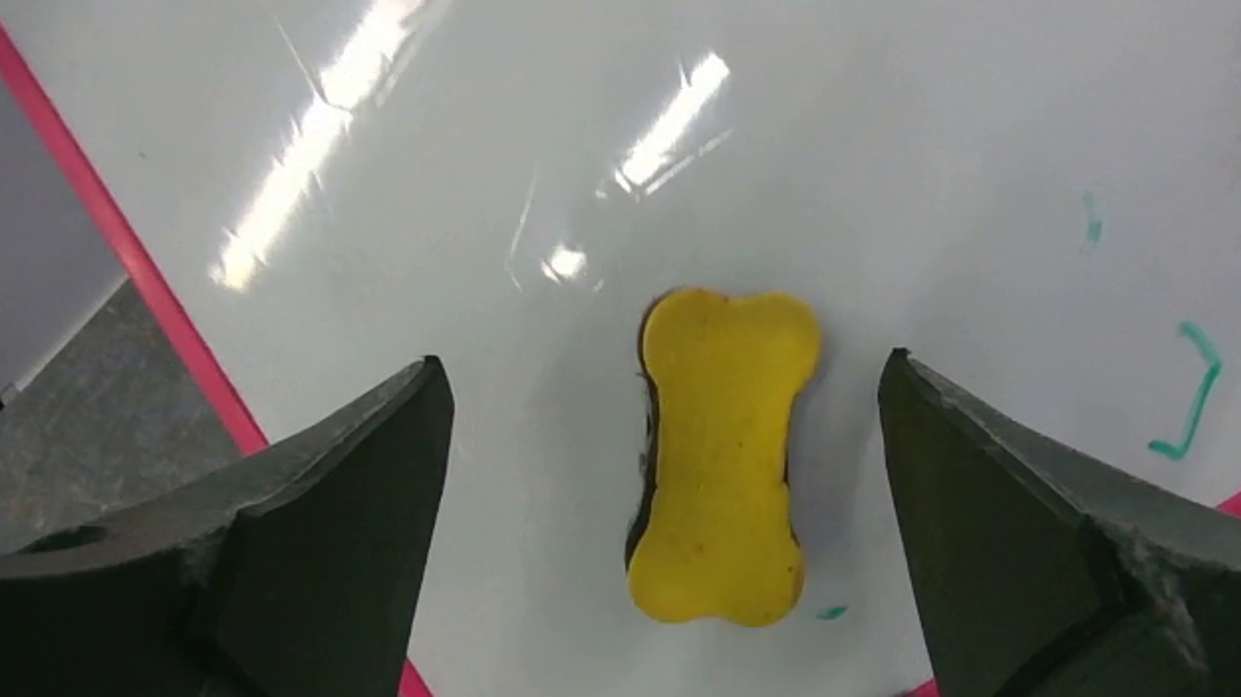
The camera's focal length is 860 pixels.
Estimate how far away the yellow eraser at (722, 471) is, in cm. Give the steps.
Actual size ≈ 7.0 cm
Edge pixels: (715, 615), (732, 298)
Apparent size = √((732 − 715)² + (615 − 298)²) = 317 px
Distance = focal length × actual size / apparent size = 860 × 7.0 / 317 = 19.0 cm
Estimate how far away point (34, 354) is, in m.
0.54
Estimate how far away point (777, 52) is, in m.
0.20
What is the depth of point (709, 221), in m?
0.20
